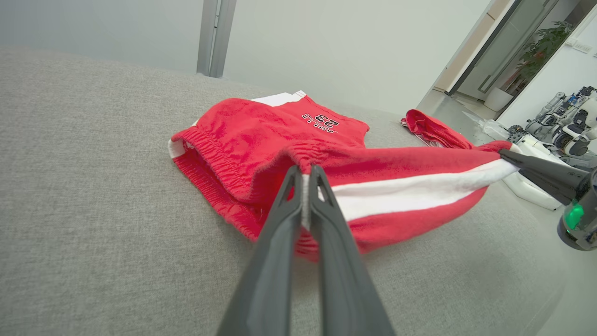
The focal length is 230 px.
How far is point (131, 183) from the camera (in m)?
0.17
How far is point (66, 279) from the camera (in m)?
0.12
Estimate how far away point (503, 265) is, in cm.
28.2
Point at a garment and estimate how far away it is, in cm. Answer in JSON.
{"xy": [261, 139], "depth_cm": 24.2}
